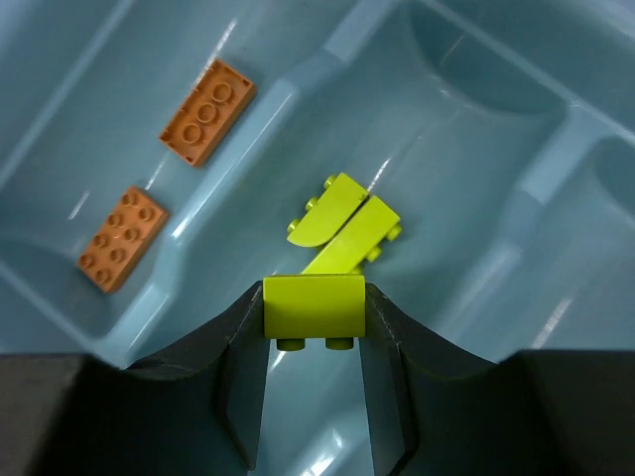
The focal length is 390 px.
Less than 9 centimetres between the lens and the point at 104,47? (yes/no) no
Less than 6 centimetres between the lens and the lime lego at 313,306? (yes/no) no
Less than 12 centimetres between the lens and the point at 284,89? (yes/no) no
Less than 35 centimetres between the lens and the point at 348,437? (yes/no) yes
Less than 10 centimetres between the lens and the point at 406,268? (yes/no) no
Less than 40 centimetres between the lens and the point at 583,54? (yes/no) yes
